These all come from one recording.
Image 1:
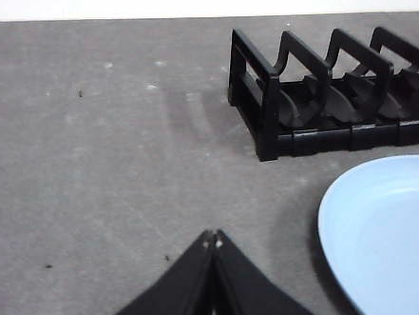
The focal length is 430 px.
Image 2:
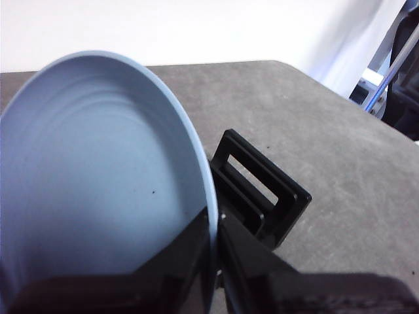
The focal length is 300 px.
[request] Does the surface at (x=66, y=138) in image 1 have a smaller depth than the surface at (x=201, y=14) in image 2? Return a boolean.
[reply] True
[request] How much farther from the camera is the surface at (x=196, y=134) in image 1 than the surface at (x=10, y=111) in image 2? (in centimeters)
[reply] 22.6 cm
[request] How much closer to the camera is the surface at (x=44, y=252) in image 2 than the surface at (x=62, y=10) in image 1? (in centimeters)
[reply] 50.3 cm
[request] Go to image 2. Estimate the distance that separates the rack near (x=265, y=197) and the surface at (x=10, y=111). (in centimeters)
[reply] Approximately 23.2 cm
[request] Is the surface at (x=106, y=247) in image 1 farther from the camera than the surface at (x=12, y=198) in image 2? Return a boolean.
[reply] True
